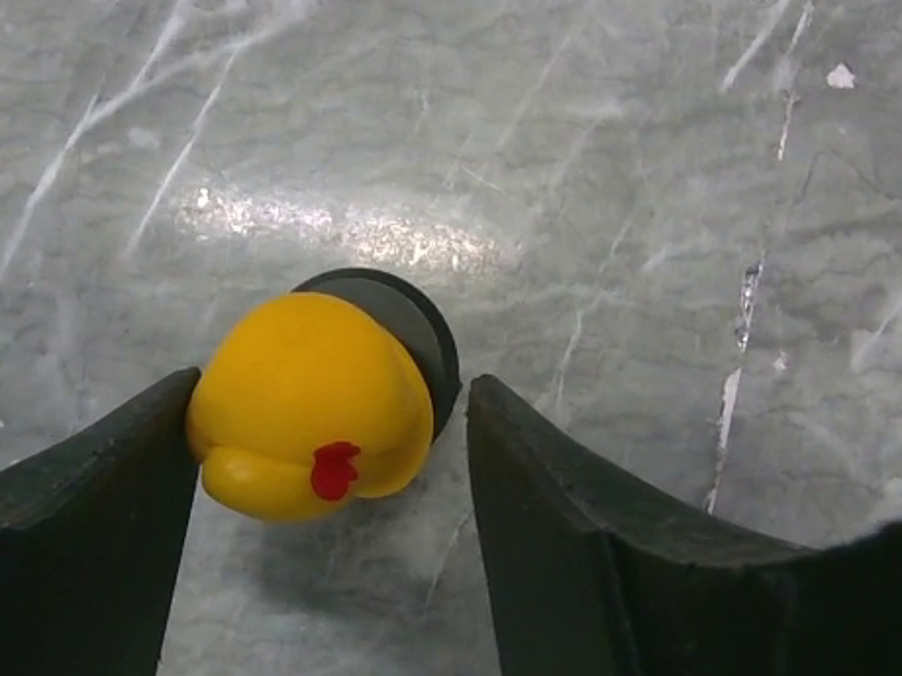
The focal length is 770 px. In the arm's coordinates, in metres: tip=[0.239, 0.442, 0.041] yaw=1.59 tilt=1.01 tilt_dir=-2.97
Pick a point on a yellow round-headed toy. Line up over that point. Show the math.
Yellow round-headed toy: at (324, 400)
Spot straight below the gripper: (330, 395)
Error right in the picture ≈ 0.008 m
Error up in the picture ≈ 0.000 m
Picture right, in the arm's axes = (cos(yaw), sin(yaw)) = (cos(1.59), sin(1.59)) = (-0.019, 1.000)
Picture up, in the arm's axes = (-sin(yaw), cos(yaw)) = (-1.000, -0.019)
Move = error right × picture right + error up × picture up = 0.008 × (-0.019, 1.000) + 0.000 × (-1.000, -0.019) = (0.000, 0.008) m
New position = tip + move = (0.239, 0.442) + (0.000, 0.008) = (0.239, 0.450) m
Distance to move = √(0.000² + 0.008²) = 0.008 m
Lined up to begin with (within 0.02 m)? 0.008 < 0.02, so yes
